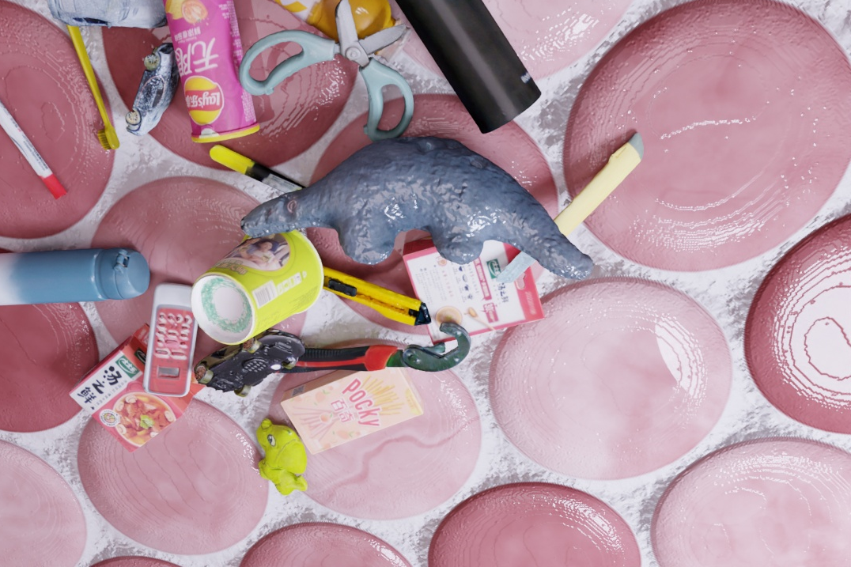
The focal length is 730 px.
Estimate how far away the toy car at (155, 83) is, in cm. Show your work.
Edges: (169, 42), (139, 135)
Real size ≈ 10.2 cm
Size in pixels = √((169 - 139)² + (135 - 42)²) = 98 px
Depth = focal length × real size / size in pixels = 730 × 10.2 / 98 = 76.0 cm
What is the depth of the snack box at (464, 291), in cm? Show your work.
Edges: (418, 298), (531, 269)
Real size ≈ 12.7 cm
Size in pixels = √((531 - 418)² + (298 - 269)²) = 117 px
Depth = focal length × real size / size in pixels = 730 × 12.7 / 117 = 79.2 cm
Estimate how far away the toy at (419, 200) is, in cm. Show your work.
Edges: (243, 231), (589, 256)
Real size ≈ 34.8 cm
Size in pixels = √((589 - 243)² + (256 - 231)²) = 347 px
Depth = focal length × real size / size in pixels = 730 × 34.8 / 347 = 73.2 cm
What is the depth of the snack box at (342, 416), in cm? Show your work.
Edges: (293, 426), (411, 383)
Real size ≈ 15.3 cm
Size in pixels = √((411 - 293)² + (426 - 383)²) = 126 px
Depth = focal length × real size / size in pixels = 730 × 15.3 / 126 = 88.6 cm
